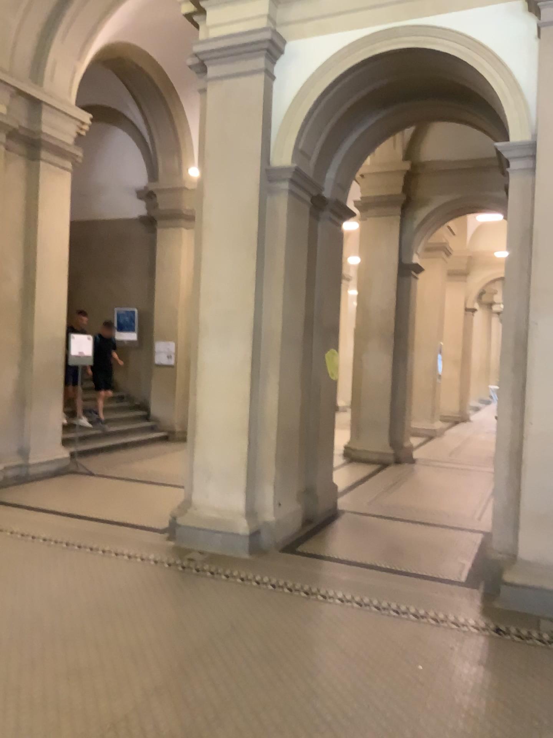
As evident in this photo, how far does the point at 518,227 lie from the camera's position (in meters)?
4.43

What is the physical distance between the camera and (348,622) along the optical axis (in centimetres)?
377

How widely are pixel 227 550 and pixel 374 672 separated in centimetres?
189

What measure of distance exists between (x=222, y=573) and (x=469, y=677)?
1.90 meters

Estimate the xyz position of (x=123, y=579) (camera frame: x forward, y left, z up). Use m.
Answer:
(4.27, 1.05, -1.51)

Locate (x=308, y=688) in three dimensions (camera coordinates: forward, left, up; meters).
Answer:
(3.02, -0.16, -1.60)

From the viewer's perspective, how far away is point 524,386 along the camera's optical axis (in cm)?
437

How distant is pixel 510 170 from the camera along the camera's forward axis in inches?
176

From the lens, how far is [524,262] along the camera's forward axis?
4402 mm

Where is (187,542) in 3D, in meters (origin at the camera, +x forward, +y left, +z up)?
(4.95, 0.71, -1.45)

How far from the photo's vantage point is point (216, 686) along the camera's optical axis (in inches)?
118

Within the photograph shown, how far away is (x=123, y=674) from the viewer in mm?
3062

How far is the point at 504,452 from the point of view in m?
4.48

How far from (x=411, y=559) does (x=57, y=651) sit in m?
2.77

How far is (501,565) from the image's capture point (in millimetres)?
4320
